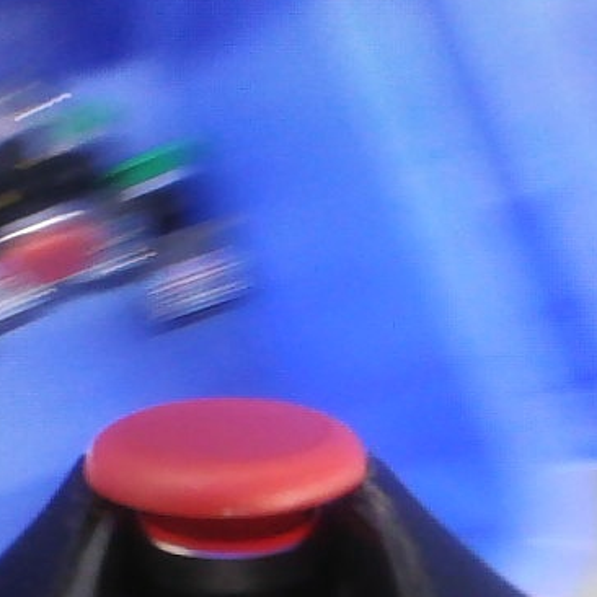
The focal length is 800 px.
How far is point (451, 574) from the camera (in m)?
0.084
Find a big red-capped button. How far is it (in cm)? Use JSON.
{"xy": [225, 477], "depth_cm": 9.9}
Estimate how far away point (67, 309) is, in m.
0.371
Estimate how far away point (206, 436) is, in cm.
11.4
